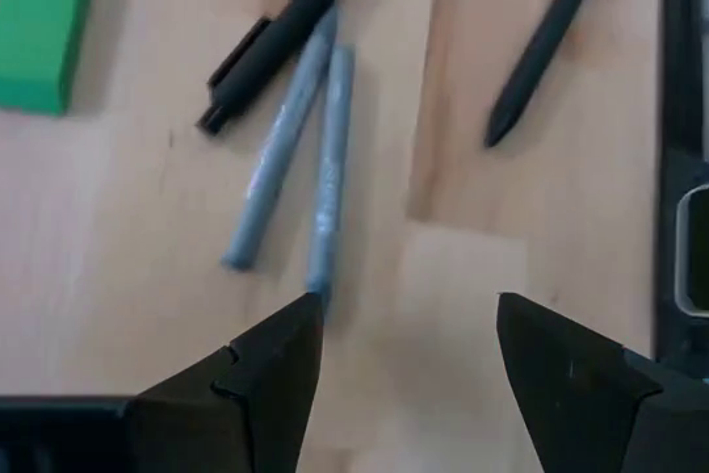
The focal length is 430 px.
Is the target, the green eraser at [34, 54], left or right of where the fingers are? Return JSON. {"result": "left"}
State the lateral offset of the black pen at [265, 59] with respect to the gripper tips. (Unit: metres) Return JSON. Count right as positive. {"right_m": -0.044}
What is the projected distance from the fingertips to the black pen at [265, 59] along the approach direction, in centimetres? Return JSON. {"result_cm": 4.1}
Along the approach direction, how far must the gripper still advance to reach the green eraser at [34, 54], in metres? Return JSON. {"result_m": 0.029}
